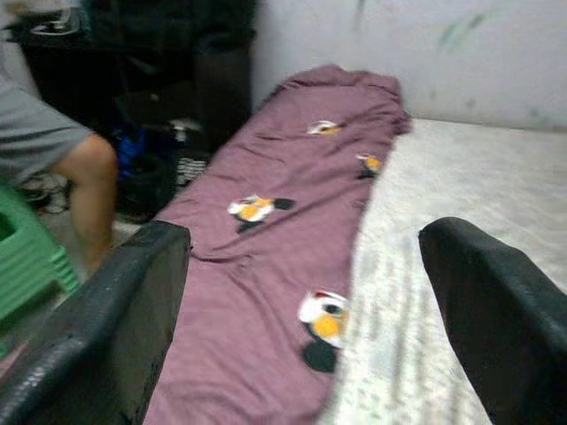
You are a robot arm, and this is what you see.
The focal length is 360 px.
<question>need distance point (266, 347) to point (210, 234)
a. 76 centimetres
b. 38 centimetres
c. 54 centimetres
d. 27 centimetres</question>
<answer>d.</answer>
<question>need distance point (29, 170) to point (482, 368)
a. 168 centimetres
b. 99 centimetres
c. 59 centimetres
d. 285 centimetres</question>
<answer>b.</answer>
<question>need distance point (221, 223) to point (331, 282)
a. 94 centimetres
b. 25 centimetres
c. 61 centimetres
d. 39 centimetres</question>
<answer>b.</answer>
<question>Guess how far point (331, 282) is from the lens.
a. 56 centimetres
b. 37 centimetres</question>
<answer>a.</answer>
<question>point (515, 27) vs point (221, 223), which is further away
a. point (221, 223)
b. point (515, 27)</question>
<answer>b.</answer>
<question>I wonder if point (29, 170) is further away from the camera than point (482, 368).
a. No
b. Yes</question>
<answer>b.</answer>
<question>Say which is nearer to the lens: point (210, 234) or point (266, 347).
a. point (266, 347)
b. point (210, 234)</question>
<answer>a.</answer>
